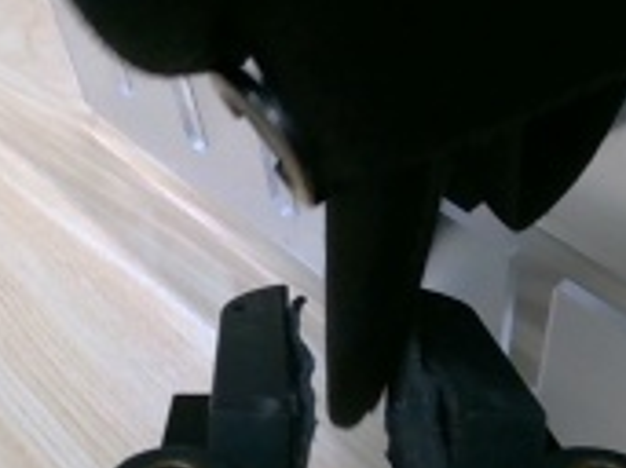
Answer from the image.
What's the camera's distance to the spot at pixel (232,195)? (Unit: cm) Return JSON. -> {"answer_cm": 24.3}
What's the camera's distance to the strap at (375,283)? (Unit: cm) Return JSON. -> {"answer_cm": 8.0}
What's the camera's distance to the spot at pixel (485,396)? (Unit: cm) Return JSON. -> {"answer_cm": 7.8}
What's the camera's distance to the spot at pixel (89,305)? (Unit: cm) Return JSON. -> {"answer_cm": 23.5}
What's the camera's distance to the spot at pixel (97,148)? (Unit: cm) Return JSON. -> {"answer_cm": 28.2}
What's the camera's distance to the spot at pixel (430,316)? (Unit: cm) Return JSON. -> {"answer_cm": 9.7}
